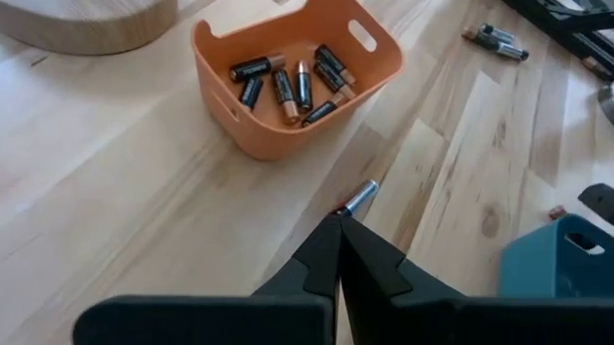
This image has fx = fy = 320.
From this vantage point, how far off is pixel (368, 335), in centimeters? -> ~7.2 cm
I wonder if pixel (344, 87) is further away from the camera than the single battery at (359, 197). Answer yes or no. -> yes
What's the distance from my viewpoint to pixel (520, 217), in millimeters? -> ~311 mm
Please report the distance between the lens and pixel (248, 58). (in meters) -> ~0.272 m
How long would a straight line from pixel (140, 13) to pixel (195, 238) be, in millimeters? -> ~166 mm
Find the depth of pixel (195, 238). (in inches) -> ~8.2 in
